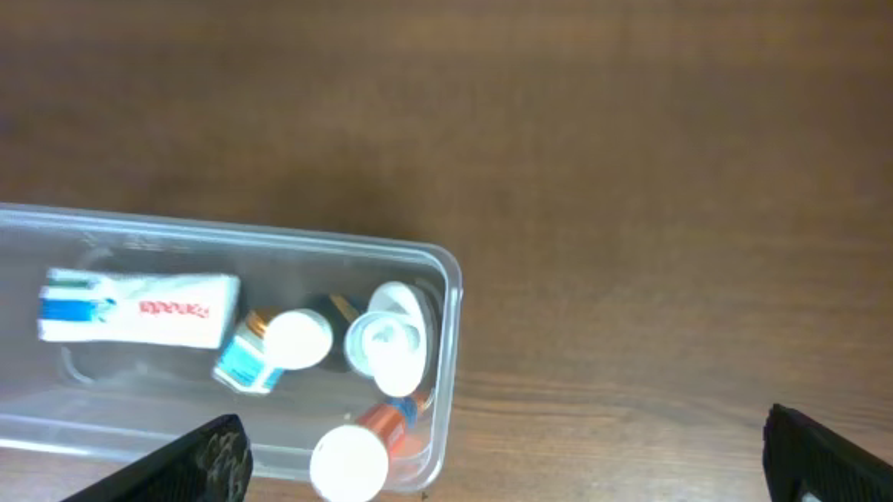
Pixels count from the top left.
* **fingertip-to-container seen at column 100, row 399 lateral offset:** 0.292m left
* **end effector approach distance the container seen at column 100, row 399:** 0.220m
